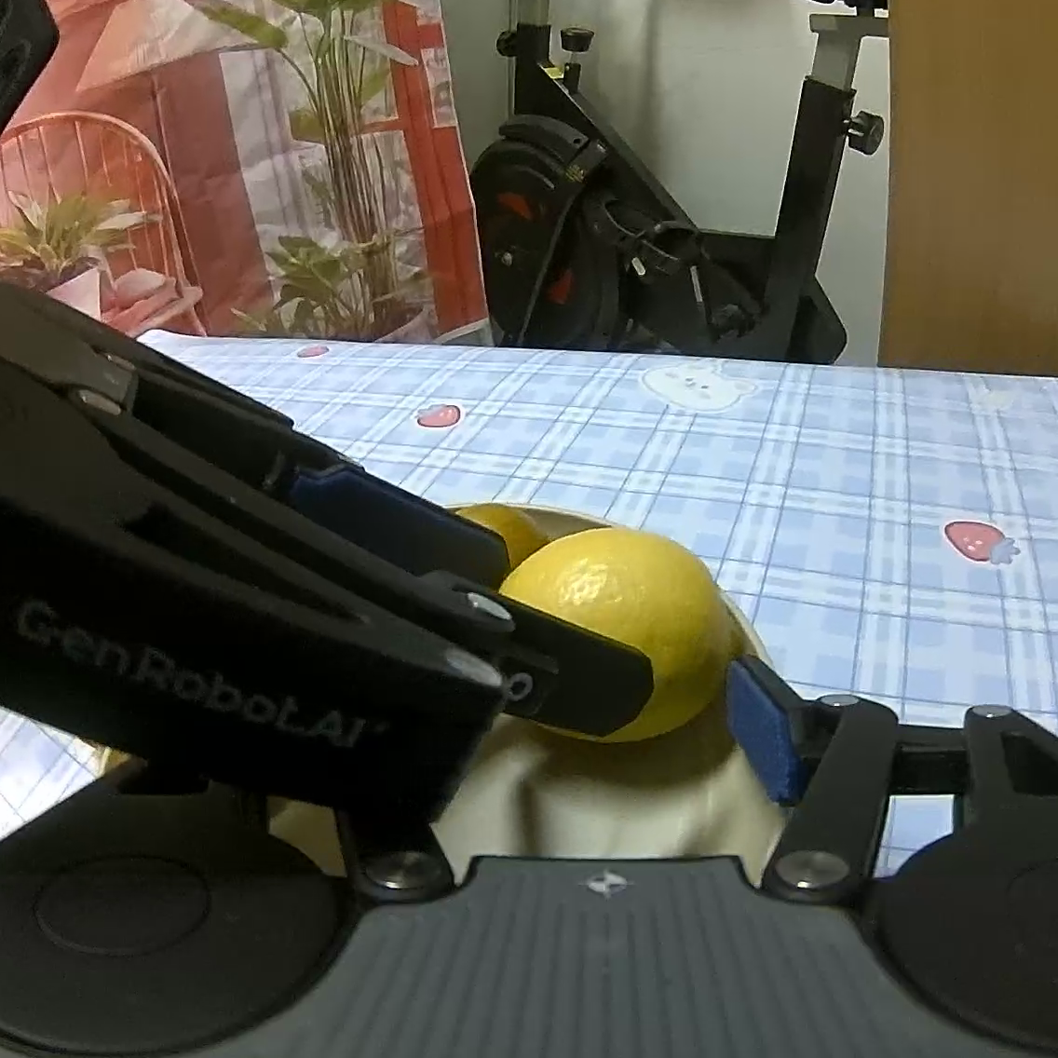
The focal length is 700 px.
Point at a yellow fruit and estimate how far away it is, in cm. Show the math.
Pixel: (634, 589)
Opposite edges: (574, 534), (694, 717)
Size in the image = sqrt((694 - 574)**2 + (717 - 534)**2) = 219 px
Real size ~ 5.4 cm
Depth = focal length * real size / size in the image = 700 * 5.4 / 219 = 17.3 cm
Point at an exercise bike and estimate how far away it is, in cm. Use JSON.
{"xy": [592, 260], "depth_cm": 118.0}
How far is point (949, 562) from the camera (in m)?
0.24
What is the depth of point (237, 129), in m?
0.85
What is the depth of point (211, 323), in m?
0.96
